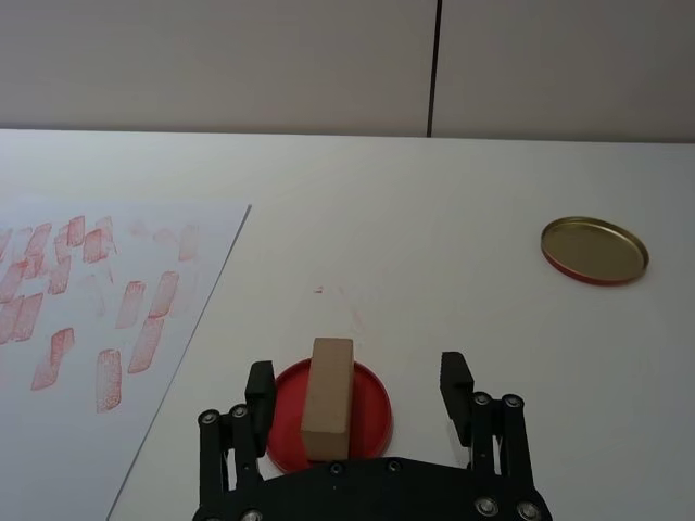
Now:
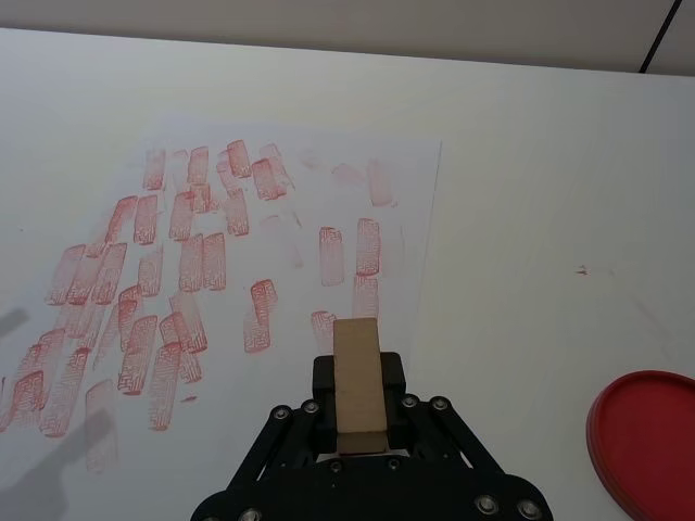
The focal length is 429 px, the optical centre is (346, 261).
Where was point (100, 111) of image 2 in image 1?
out of view
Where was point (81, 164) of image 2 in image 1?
out of view
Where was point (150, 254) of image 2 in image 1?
out of view
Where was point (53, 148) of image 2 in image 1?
out of view
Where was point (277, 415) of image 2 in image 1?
on the gripper
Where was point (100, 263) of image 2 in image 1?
out of view
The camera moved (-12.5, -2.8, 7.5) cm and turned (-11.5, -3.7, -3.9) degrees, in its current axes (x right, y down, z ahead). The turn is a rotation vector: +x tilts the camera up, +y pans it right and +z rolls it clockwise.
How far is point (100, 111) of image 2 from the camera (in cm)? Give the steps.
Match in image 1: out of view, so can't triangulate
Depth: about 28.4 cm
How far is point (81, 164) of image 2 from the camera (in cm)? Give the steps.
Match in image 1: out of view, so can't triangulate
Depth: about 25.7 cm
